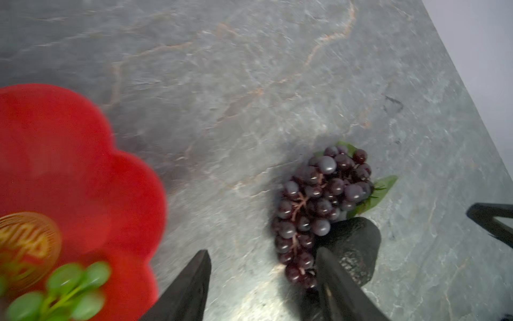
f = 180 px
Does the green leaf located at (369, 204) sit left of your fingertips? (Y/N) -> N
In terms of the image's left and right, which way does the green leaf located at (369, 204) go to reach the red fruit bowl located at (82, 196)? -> left
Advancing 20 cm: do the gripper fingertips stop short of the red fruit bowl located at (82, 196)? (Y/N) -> N
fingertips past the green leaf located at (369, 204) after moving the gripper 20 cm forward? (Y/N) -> Y
